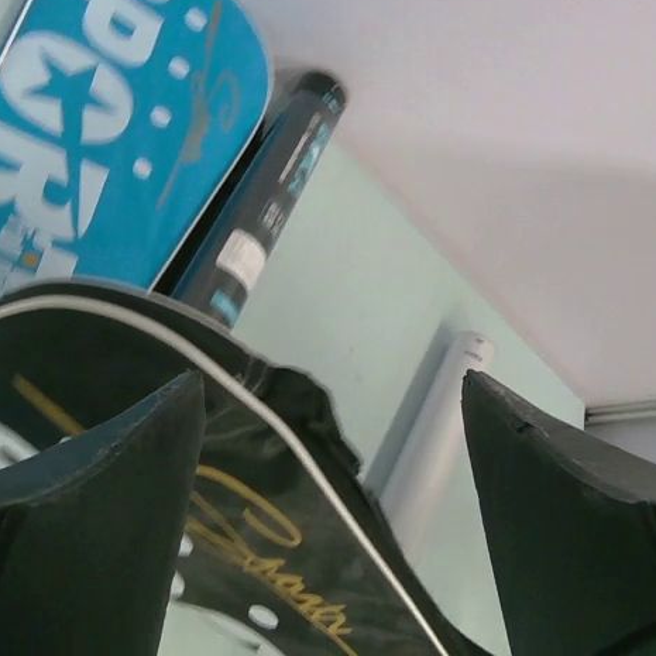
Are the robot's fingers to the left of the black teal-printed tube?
no
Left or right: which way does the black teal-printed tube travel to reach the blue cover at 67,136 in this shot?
left
